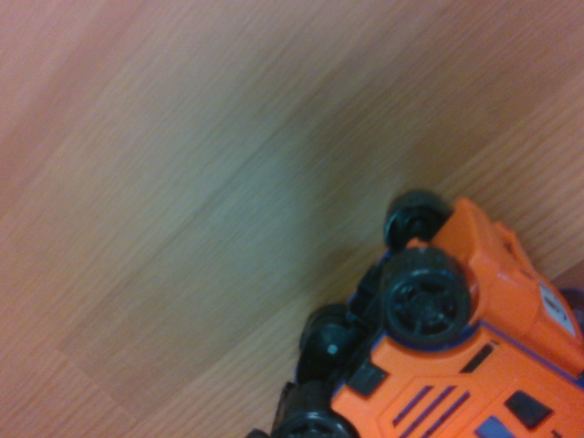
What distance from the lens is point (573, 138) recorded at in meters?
0.117

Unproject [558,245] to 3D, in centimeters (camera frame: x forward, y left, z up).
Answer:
(12.5, -6.0, -0.6)

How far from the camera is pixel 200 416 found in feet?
0.527

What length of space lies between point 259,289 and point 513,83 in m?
0.076

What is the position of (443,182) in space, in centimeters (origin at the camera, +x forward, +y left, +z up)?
(12.4, -3.4, 0.9)

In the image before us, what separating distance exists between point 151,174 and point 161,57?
2.8cm

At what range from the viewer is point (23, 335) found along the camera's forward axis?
16.0 centimetres

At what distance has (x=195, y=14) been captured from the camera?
120 mm

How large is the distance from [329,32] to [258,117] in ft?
0.079

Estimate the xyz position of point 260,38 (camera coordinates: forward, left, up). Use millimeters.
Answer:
(120, 7, 39)

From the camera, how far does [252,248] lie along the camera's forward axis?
138mm

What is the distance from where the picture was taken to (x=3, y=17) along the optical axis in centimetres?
12.7

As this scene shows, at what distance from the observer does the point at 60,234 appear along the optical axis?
0.146m

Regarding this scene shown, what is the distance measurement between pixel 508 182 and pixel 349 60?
44 mm

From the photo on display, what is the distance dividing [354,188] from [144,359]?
0.255 ft

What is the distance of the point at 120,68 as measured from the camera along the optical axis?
0.127m

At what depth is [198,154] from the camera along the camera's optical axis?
0.132 m

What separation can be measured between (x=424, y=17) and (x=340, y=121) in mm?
27
